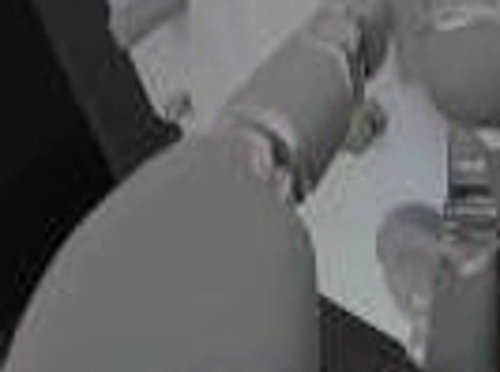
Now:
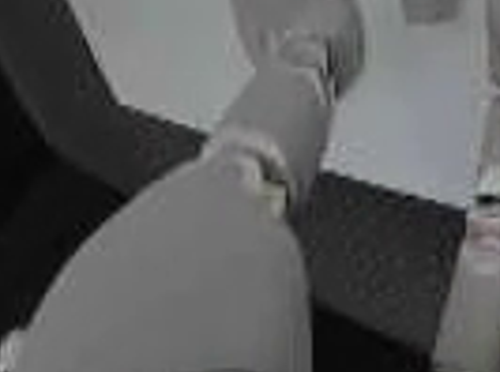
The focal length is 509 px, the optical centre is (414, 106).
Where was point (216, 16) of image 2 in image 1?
[352, 230]
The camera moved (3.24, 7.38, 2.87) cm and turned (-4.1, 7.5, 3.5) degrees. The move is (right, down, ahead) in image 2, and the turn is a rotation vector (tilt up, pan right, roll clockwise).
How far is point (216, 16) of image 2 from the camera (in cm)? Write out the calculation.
In image 1: (352, 230)
Lens distortion: too large to triangulate
Depth ≈ 24.2 cm
